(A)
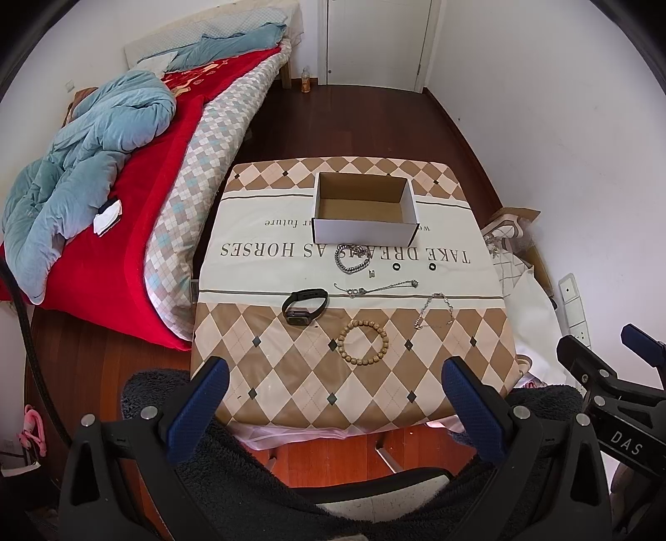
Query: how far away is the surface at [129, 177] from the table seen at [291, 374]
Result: approximately 687 mm
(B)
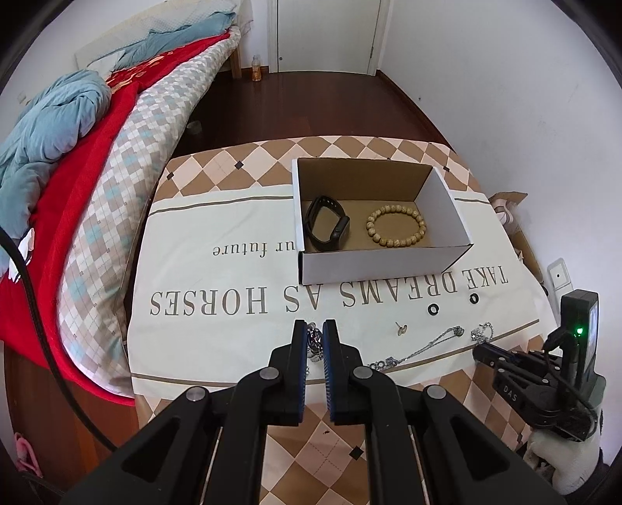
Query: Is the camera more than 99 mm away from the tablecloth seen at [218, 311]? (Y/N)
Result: Y
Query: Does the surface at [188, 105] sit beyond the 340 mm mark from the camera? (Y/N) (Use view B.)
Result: Y
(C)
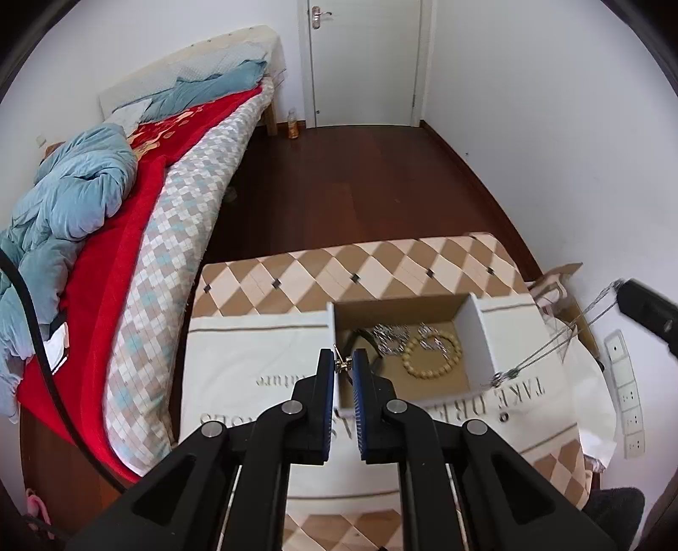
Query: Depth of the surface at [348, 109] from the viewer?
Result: approximately 1708 mm
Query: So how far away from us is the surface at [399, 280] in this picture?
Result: approximately 396 mm
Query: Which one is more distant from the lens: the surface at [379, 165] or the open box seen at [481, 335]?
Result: the surface at [379, 165]
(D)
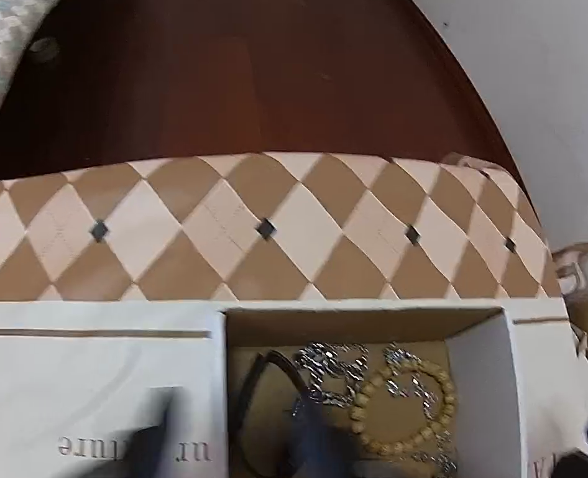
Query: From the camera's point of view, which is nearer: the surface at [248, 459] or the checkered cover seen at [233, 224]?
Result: the surface at [248, 459]
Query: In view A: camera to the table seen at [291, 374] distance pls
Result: approximately 365 mm
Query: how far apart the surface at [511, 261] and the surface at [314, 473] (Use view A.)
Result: approximately 988 mm
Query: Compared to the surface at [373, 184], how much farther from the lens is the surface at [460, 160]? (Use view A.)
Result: approximately 845 mm
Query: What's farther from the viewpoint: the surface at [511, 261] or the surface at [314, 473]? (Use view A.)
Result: the surface at [511, 261]
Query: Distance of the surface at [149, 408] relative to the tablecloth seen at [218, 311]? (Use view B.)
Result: approximately 145 mm
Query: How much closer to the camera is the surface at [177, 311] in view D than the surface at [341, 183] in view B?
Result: 46 mm
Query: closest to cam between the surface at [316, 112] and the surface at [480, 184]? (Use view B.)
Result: the surface at [480, 184]
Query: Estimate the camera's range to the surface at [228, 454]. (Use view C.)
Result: approximately 62 mm
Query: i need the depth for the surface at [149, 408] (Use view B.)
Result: approximately 179 mm
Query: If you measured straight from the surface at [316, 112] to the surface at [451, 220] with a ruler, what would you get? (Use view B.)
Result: approximately 1279 mm
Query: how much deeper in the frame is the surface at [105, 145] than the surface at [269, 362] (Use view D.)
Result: approximately 593 mm
